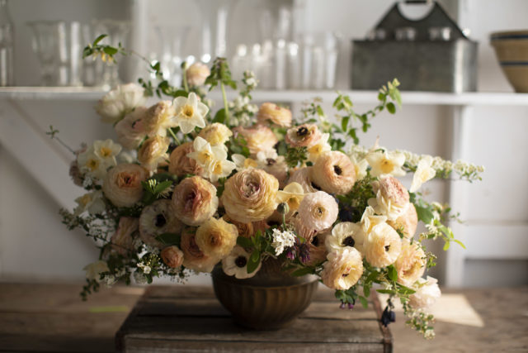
Operator: Camera distance of the point at (379, 217)?
A) 141 cm
B) 82 cm
Robot: A
Operator: Work out how far the brass bowl near (265, 296) is from the white ranunculus bloom near (120, 102).
A) 20 cm
B) 29 cm
C) 14 cm
D) 41 cm
Robot: D
Operator: I want to know how far the brass bowl near (265, 296) is from the camera.
A) 41 cm
B) 80 cm
C) 154 cm
D) 296 cm
Robot: C
Operator: please estimate depth for the cream ranunculus bloom near (250, 195)
A) 256 cm
B) 138 cm
C) 75 cm
D) 40 cm
Robot: B
Operator: Tell me how far it is between the white daffodil near (190, 112) and the floral arrangement near (257, 193).
A) 31 cm
B) 19 cm
Robot: B
Operator: Estimate the distance between the camera and the floral arrangement near (257, 193).
A) 498 cm
B) 72 cm
C) 262 cm
D) 138 cm
Robot: D
Operator: What depth does the camera see the white ranunculus bloom near (120, 102) at?
A) 74 cm
B) 685 cm
C) 326 cm
D) 156 cm
Robot: D
Operator: How far from the camera would you say the white daffodil near (190, 112) is?
A) 536 cm
B) 1026 cm
C) 280 cm
D) 146 cm
Robot: D
